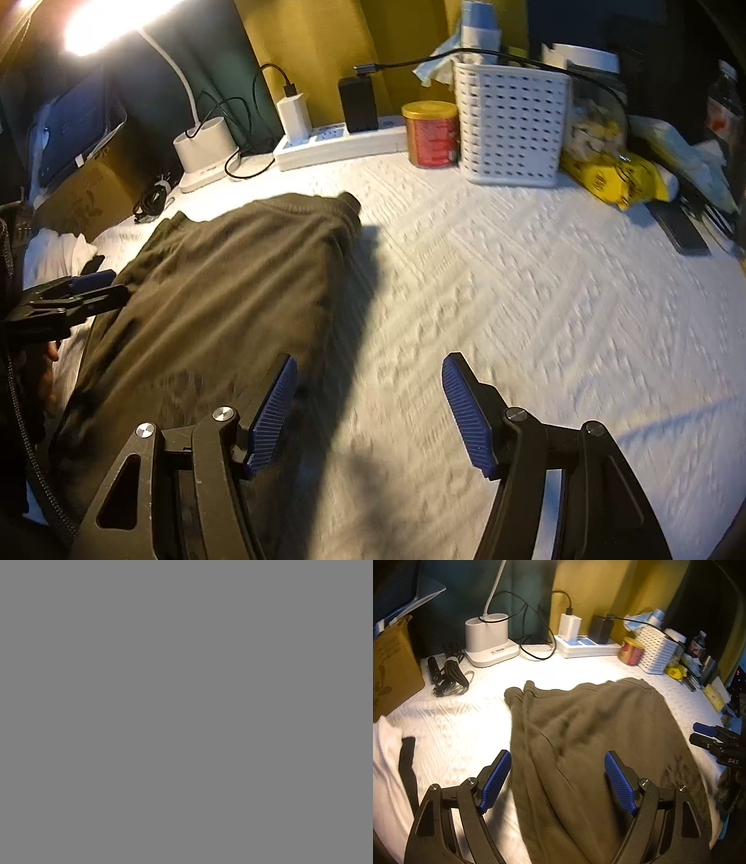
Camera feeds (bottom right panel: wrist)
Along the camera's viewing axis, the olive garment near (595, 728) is 15.3 centimetres out.
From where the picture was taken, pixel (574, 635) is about 27.0 centimetres away.
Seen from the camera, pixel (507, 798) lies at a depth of 10.7 centimetres.
